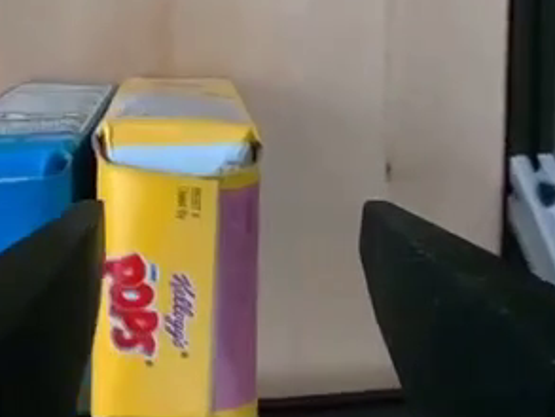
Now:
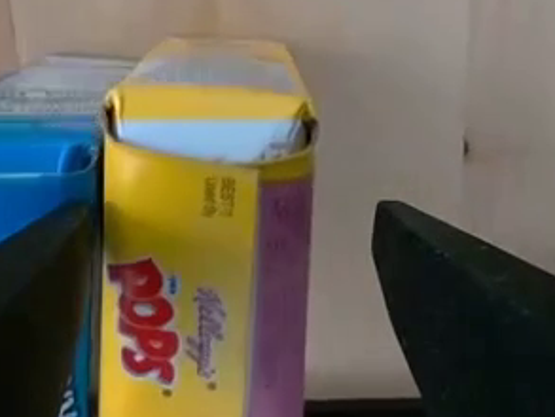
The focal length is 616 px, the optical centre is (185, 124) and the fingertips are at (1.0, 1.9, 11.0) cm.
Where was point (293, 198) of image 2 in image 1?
[245, 202]
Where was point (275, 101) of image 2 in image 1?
[228, 128]
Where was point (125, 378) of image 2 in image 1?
[115, 352]
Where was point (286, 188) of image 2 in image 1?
[239, 195]
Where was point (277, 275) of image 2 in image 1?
[234, 263]
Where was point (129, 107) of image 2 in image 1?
[117, 135]
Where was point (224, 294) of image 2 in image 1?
[194, 279]
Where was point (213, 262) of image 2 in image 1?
[184, 254]
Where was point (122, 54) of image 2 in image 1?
[87, 80]
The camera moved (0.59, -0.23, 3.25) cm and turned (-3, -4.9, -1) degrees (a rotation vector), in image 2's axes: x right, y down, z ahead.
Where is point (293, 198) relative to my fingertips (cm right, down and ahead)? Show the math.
Same point in image 1: (245, 202)
Lens distortion: small
With the camera's turn undone = (245, 202) rotated by (3, 4.9, 1) degrees = (297, 172)
Disparity in y = 172 - 198 = -26 px
Pixels from centre = 172 - 124 = 48 px
Depth = (focal length * move down - pixels from centre * move ahead) / disparity = (616 * (-0.23) - 48 * 3.25) / (-26) = (-141.68 - 156) / (-26) = -297.68 / (-26) = 11.4 cm
Right of the camera = (x - centre x) * depth / focal length = (293 - 185) * 11.4 / 616 = 2.0 cm
Down from the camera = (y - centre y) * depth / focal length = (198 - 124) * 11.4 / 616 = 1.4 cm
From the fingertips = (right, down, depth) - fingertips = (2.0, 1.4, 11.4) - (1.0, 1.9, 11.0) = (1.0, -0.5, 0.4) cm
Between the fingers? maybe
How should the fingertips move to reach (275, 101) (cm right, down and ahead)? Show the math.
Same point in image 1: (228, 128)
Lens distortion: small
With the camera's turn undone = (228, 128) rotated by (3, 4.9, 1) degrees = (282, 97)
Disparity in x = 282 - 275 = 7 px, too small to triangulate
Estimated depth ~ 10.9 cm
Right of the camera = (x - centre x) * depth / focal length = (275 - 185) * 10.9 / 616 = 1.6 cm
Down from the camera = (y - centre y) * depth / focal length = (101 - 124) * 10.9 / 616 = -0.4 cm
From the fingertips = (right, down, depth) - fingertips = (1.6, -0.4, 10.9) - (1.0, 1.9, 11.0) = (0.6, -2.3, -0.1) cm
Between the fingers? no
